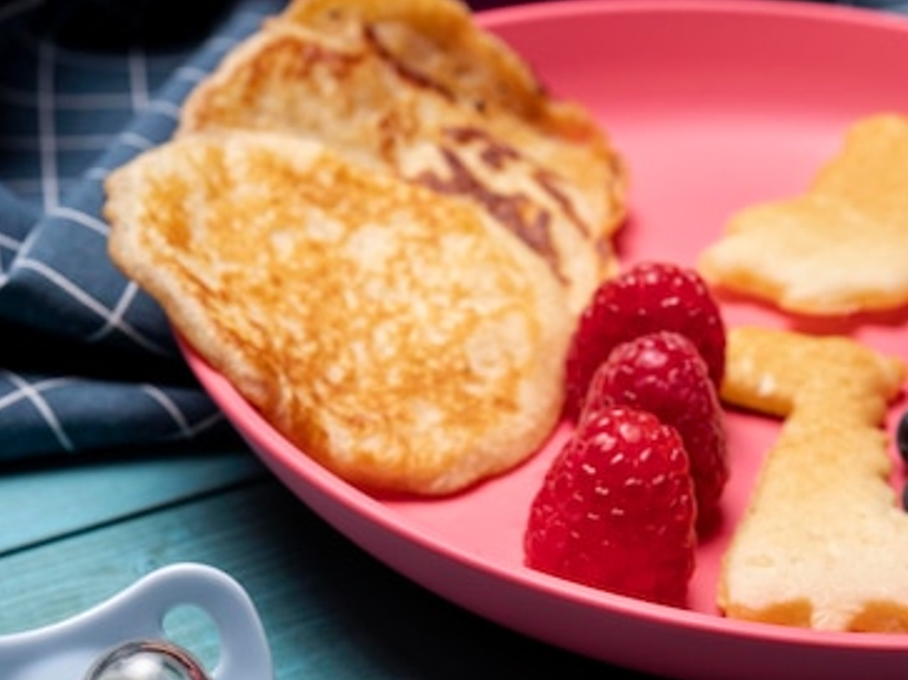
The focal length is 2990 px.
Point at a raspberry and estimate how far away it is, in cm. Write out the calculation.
Location: (619, 508)
Edge pixels: (611, 408), (624, 593)
Apparent size = √((624 - 611)² + (593 - 408)²) = 185 px
Physical size ≈ 2.2 cm
Depth = focal length · physical size / apparent size = 2990 · 2.2 / 185 = 35.6 cm
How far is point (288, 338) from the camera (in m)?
0.390
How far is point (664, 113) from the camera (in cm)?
48.0
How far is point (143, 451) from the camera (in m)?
0.423
